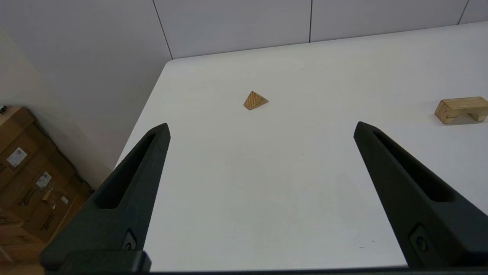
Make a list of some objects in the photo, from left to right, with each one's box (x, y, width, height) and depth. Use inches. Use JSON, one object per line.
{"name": "brown cardboard box", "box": [0, 124, 47, 67], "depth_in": 32.6}
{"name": "brown cardboard box", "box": [0, 107, 34, 45], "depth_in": 32.7}
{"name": "brown cardboard box", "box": [3, 243, 44, 18], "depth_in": 39.2}
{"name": "wooden pyramid block", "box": [244, 91, 24, 19], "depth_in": 19.5}
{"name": "wooden bridge block", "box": [435, 97, 53, 27], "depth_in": 15.3}

